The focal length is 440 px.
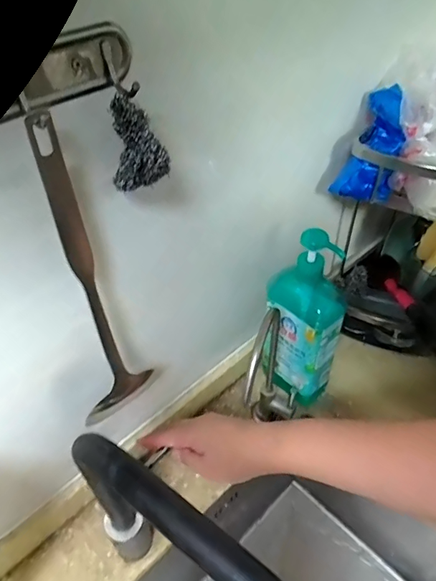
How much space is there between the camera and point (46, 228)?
33.3cm

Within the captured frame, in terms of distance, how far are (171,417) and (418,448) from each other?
1.119 feet

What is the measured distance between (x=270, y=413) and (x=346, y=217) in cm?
34.0

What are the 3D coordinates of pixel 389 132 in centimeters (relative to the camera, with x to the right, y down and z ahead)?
(21.4, -19.7, 55.2)

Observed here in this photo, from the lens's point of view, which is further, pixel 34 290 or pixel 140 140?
pixel 34 290

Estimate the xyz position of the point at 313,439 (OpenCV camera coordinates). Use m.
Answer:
(0.089, 0.139, 0.414)

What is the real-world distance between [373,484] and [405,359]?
14.43 inches

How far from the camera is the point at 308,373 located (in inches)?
23.87

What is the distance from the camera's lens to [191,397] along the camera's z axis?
63.1 cm

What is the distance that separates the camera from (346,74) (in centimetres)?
67.2

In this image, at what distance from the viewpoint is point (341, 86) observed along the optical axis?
70.0 centimetres

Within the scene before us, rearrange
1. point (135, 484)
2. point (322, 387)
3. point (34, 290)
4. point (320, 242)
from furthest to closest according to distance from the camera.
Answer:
point (322, 387) → point (320, 242) → point (34, 290) → point (135, 484)

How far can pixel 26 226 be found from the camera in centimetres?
32.7

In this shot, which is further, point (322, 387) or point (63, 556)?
point (322, 387)

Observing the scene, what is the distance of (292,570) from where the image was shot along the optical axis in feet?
2.331

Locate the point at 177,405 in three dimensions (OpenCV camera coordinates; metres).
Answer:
(-0.057, 0.162, 0.624)

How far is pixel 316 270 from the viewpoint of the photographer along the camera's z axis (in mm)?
535

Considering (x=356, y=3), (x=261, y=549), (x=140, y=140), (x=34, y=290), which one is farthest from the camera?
(x=261, y=549)

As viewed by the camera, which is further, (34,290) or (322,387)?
(322,387)

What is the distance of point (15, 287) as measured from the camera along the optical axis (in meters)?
0.354

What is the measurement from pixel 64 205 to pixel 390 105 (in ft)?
1.380

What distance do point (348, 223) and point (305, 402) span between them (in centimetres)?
30.5

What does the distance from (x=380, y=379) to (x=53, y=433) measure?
481mm
